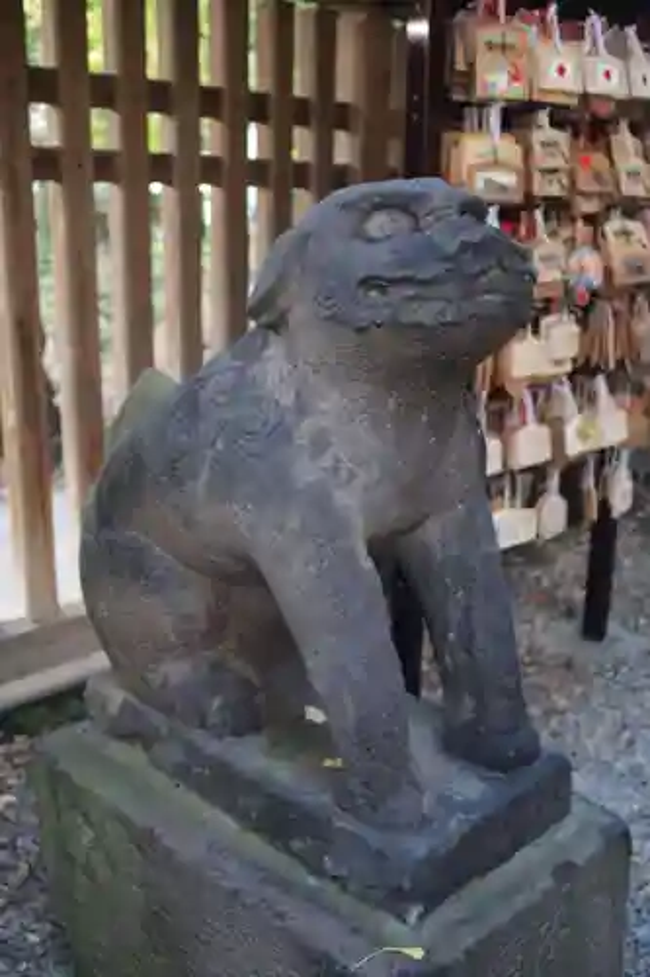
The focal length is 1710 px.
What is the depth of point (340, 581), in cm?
188.6
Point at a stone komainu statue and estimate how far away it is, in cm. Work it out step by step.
Position in the image: (326, 497)
Edge pixels: (274, 720), (403, 180)
Size in the image = √((403 − 274)² + (720 − 180)²) = 555 px
Actual size ≈ 62.0 cm
Distance from the camera = focal length × actual size ÷ size in the image = 1710 × 62.0 ÷ 555 = 191.0 cm
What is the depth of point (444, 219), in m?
1.81
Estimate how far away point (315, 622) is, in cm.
189.6
